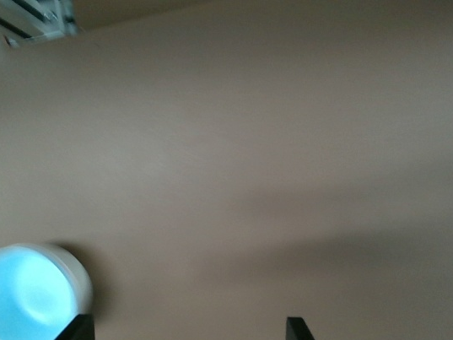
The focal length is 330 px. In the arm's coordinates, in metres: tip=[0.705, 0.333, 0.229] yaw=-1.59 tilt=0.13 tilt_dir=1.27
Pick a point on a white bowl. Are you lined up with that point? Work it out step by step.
White bowl: at (29, 288)
Where the gripper would land: (227, 238)
Error right in the image: about -0.245 m
Error up in the image: about -0.063 m
Image right, in the arm's axes = (cos(yaw), sin(yaw)) = (cos(-1.59), sin(-1.59)) = (-0.019, -1.000)
Image up, in the arm's axes = (-sin(yaw), cos(yaw)) = (1.000, -0.019)
Move = error right * image right + error up * image up = -0.245 * (-0.019, -1.000) + (-0.063) * (1.000, -0.019) = (-0.058, 0.246) m
New position = tip + move = (0.705, 0.333) + (-0.058, 0.246) = (0.647, 0.579) m
Distance to move = sqrt((-0.058)^2 + 0.246^2) = 0.253 m
Lined up (within 0.02 m)? 0.253 >= 0.02, so no
